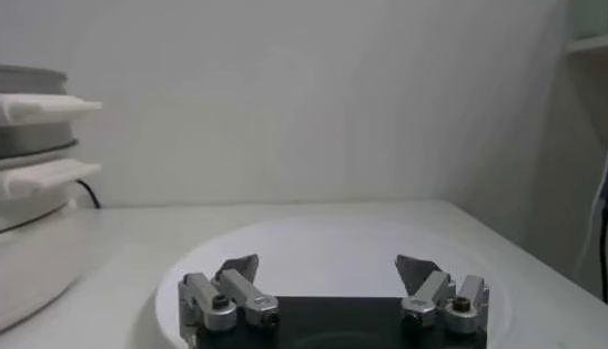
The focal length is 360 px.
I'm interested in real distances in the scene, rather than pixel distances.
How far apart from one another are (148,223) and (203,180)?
0.13 metres

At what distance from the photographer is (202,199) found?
0.68 metres

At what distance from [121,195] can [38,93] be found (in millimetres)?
378

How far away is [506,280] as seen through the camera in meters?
0.39

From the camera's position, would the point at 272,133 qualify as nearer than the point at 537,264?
No

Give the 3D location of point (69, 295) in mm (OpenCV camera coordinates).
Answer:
(-242, 124, 376)

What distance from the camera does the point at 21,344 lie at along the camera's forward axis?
30.2 cm

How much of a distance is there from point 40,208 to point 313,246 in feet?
0.95

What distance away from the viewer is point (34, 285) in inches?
12.92

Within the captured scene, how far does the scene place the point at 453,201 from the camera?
0.70 metres

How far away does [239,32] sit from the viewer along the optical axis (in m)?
0.62

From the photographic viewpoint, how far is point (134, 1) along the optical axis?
0.61m

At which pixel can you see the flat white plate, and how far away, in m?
(330, 254), 0.450 m

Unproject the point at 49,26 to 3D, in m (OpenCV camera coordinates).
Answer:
(-0.426, -0.249, 0.613)

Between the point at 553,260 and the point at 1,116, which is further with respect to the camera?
the point at 553,260

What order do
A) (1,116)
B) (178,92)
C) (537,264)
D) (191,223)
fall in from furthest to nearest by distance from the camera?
(178,92), (191,223), (537,264), (1,116)

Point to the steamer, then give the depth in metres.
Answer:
[2,149], 0.295 metres

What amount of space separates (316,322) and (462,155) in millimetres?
623

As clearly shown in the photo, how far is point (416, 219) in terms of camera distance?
58.6 centimetres
